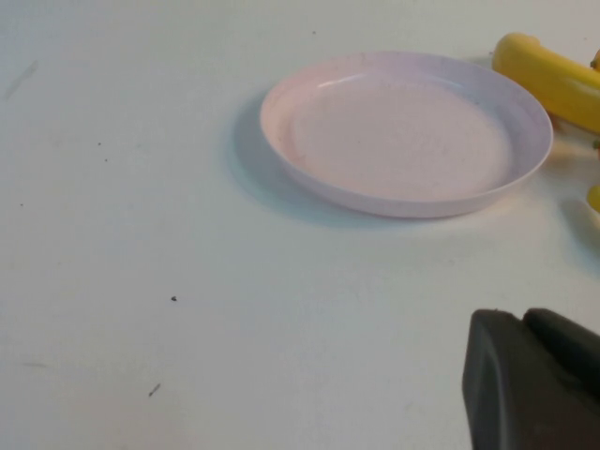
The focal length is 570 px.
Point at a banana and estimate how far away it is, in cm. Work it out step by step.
Location: (553, 79)
Edges: (541, 103), (564, 57)
Span in pixels = √((564 - 541)² + (103 - 57)²) = 51 px
Physical span ≈ 3.5 cm
Depth = focal length · physical span / span in pixels = 570 · 3.5 / 51 = 39.1 cm
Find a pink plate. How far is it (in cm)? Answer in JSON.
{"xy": [403, 131], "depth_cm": 38.7}
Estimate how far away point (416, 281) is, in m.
0.291
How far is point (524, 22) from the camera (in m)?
0.552
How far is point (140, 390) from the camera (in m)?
0.245
